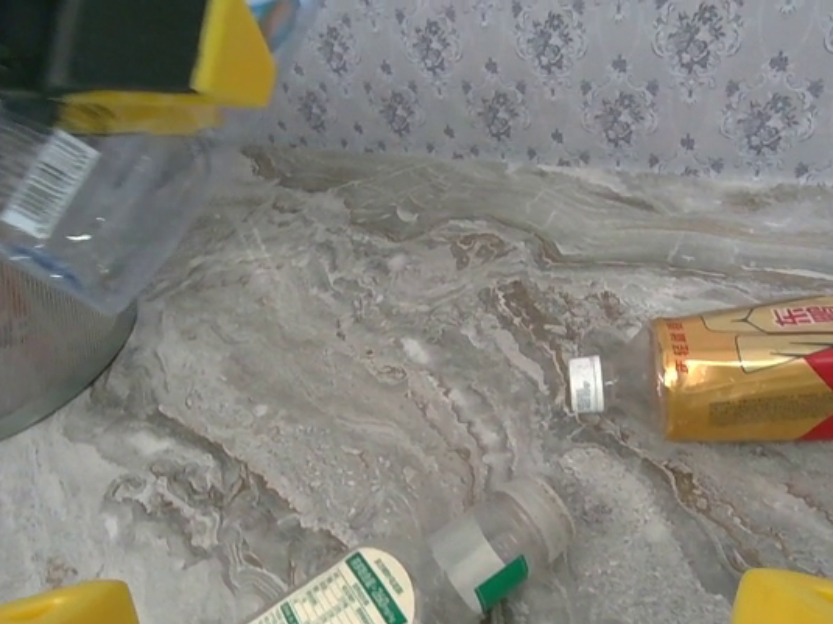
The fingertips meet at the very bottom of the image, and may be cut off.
the amber bottle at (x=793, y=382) side relative to gripper (left/right) ... right
TCP to the amber bottle along tool axis ... 179 millimetres
